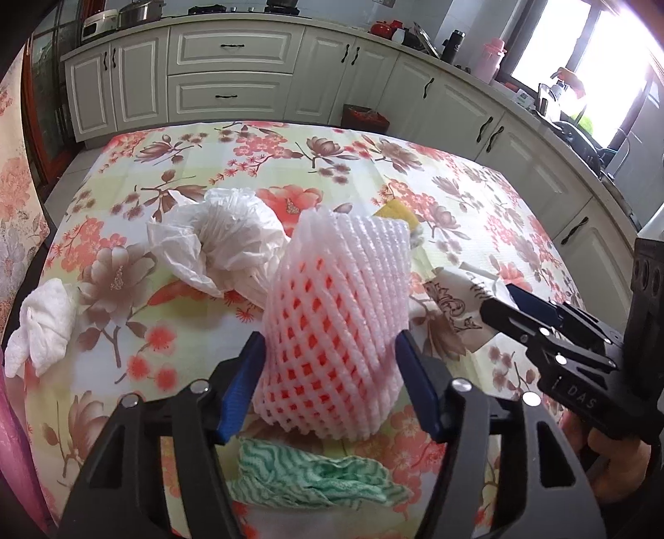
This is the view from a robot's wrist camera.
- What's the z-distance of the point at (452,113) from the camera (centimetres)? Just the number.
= 87.9
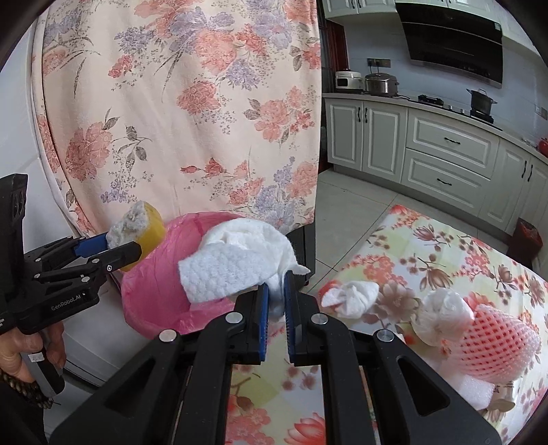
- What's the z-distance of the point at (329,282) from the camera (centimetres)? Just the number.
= 31.0
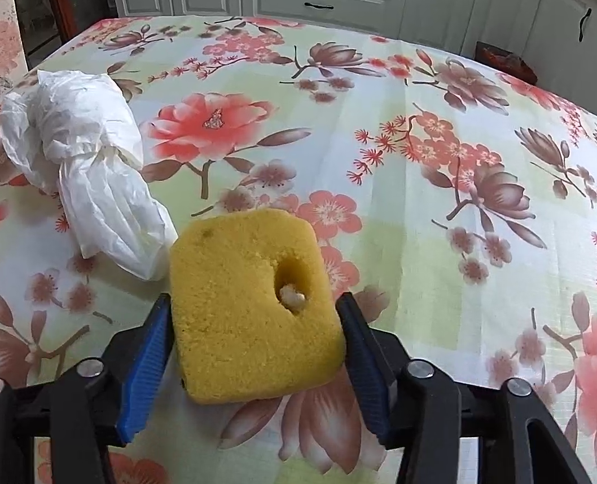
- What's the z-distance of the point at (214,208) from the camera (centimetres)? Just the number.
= 16.8
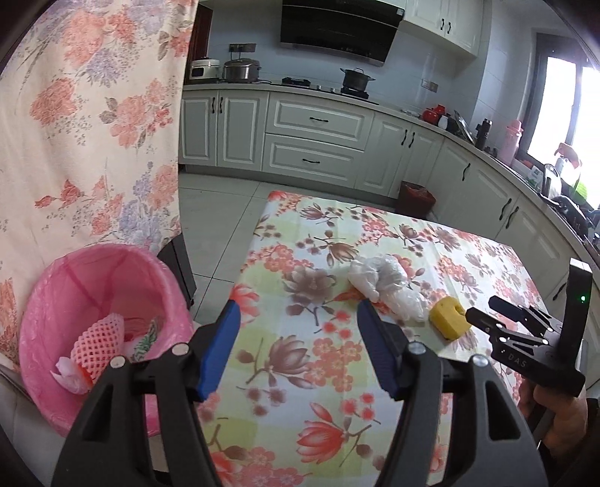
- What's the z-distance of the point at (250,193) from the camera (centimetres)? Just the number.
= 167.1
